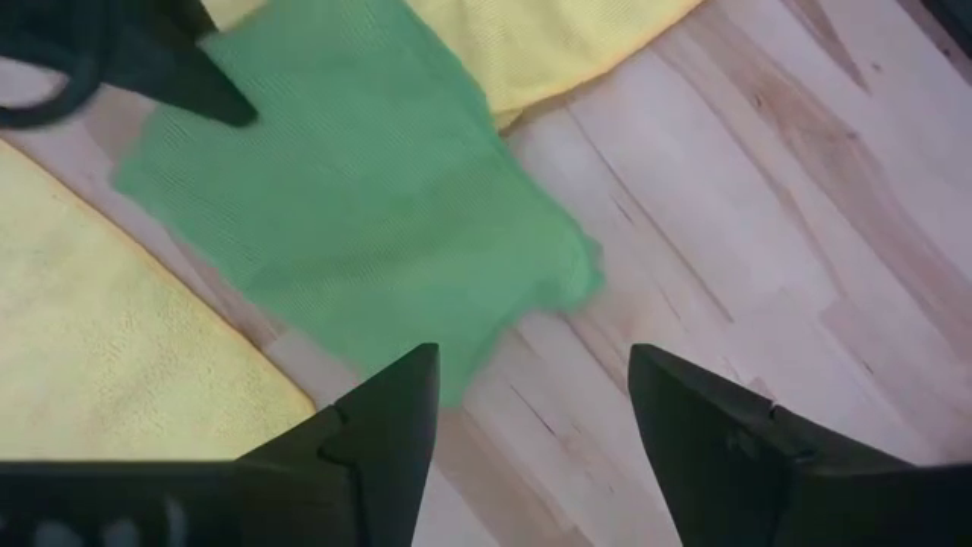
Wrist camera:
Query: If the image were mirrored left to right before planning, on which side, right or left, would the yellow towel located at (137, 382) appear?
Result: right
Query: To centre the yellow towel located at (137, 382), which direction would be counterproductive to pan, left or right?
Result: right
